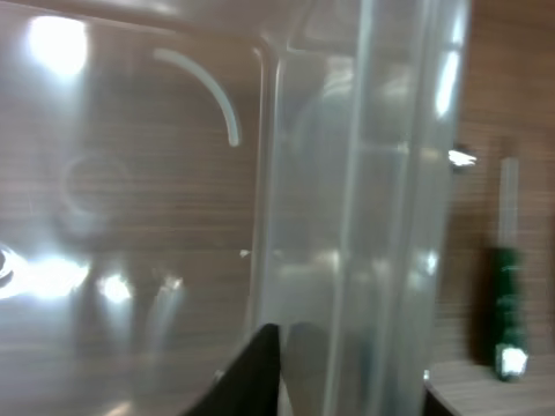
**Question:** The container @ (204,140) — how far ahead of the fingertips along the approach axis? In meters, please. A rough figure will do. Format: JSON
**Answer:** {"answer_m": 0.09}

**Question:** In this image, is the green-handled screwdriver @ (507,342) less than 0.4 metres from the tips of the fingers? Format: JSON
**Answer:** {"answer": true}

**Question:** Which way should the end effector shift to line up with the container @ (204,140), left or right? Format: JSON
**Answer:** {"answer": "left"}

